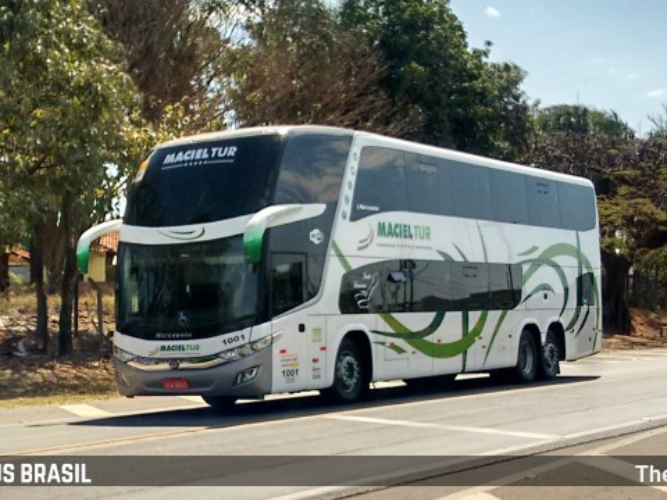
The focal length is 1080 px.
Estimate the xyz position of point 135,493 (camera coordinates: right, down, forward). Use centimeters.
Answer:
(-169, 208, 919)

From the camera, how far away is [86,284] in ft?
142

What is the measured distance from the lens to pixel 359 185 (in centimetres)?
1749

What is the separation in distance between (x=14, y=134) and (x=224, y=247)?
9215mm

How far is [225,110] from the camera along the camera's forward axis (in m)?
32.2

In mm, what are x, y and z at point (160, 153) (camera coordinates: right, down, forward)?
(-2705, -1510, 16855)

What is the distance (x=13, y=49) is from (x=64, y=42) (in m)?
1.39

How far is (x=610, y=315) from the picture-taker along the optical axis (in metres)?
49.5

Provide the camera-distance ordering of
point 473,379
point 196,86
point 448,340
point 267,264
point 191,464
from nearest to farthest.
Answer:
point 191,464, point 267,264, point 448,340, point 473,379, point 196,86

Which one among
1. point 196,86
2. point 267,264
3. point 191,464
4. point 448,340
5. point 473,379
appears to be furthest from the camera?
point 196,86

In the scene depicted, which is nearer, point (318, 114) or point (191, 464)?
point (191, 464)

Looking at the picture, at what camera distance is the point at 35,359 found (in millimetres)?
26912

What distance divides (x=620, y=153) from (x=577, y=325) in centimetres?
2734

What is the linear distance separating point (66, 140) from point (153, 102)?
24.1 feet

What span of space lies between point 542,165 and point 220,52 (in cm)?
2155

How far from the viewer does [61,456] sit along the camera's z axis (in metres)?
11.3

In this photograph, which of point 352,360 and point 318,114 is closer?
point 352,360

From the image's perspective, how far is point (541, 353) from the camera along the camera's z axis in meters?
23.1

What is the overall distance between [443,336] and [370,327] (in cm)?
248

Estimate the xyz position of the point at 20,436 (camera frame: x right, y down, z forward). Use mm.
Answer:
(-3892, 2322, 13377)

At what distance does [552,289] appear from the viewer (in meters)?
23.6

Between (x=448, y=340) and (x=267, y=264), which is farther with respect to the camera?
(x=448, y=340)

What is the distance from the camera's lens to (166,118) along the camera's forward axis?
88.7ft
